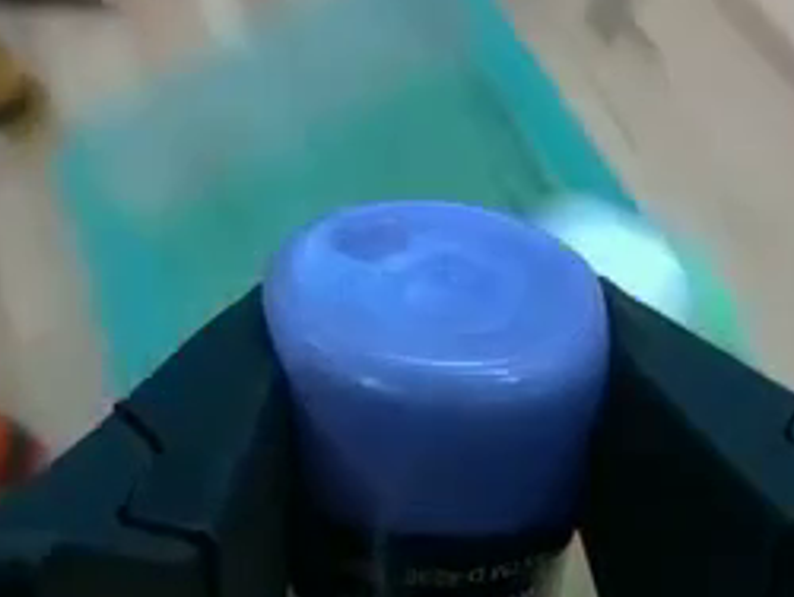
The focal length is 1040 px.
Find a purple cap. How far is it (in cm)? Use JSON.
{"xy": [436, 319], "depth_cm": 8.7}
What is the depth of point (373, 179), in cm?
44.8
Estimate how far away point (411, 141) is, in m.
0.452
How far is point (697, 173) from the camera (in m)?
0.401
